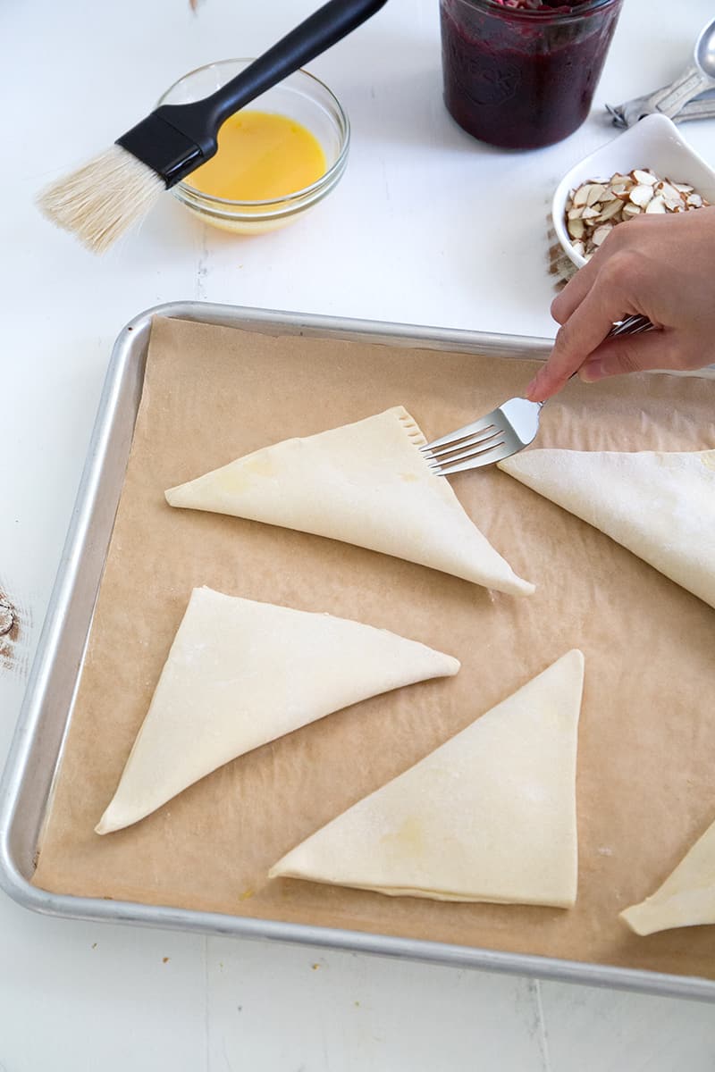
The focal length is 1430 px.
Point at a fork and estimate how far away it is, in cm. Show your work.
Location: (500, 427)
Edge pixels: (434, 473), (649, 322)
Span in pixels = √((649 - 434)² + (473 - 322)²) = 263 px
Actual span ≈ 11.7 cm
Distance from the camera = focal length · actual span / span in pixels = 1430 · 11.7 / 263 = 63.6 cm
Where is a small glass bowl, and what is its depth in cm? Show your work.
Location: (280, 102)
Edge pixels: (237, 232), (295, 71)
Span in pixels = √((295 - 237)² + (232 - 71)²) = 171 px
Actual span ≈ 8.6 cm
Distance from the camera = focal length · actual span / span in pixels = 1430 · 8.6 / 171 = 71.9 cm
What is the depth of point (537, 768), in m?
0.564
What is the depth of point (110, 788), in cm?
56.2
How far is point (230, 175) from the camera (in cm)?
70.4
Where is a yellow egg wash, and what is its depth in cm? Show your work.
Location: (261, 159)
Edge pixels: (186, 179), (320, 146)
Span in pixels = √((320 - 186)² + (179 - 146)²) = 138 px
Actual span ≈ 6.9 cm
Distance from the camera = focal length · actual span / span in pixels = 1430 · 6.9 / 138 = 71.5 cm
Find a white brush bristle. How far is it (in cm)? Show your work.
Location: (102, 197)
Edge pixels: (48, 219), (155, 173)
Span in pixels = √((155 - 48)² + (219 - 173)²) = 116 px
Actual span ≈ 5.3 cm
Distance from the camera = focal length · actual span / span in pixels = 1430 · 5.3 / 116 = 65.3 cm
